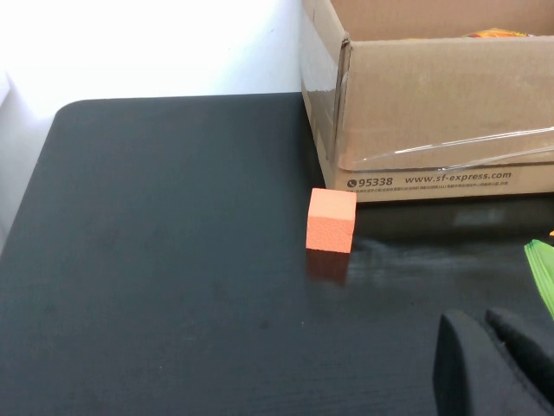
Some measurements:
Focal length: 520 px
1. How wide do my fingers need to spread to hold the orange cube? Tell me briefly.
Just about 3.8 cm.
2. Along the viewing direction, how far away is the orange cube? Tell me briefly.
41.4 cm or so.
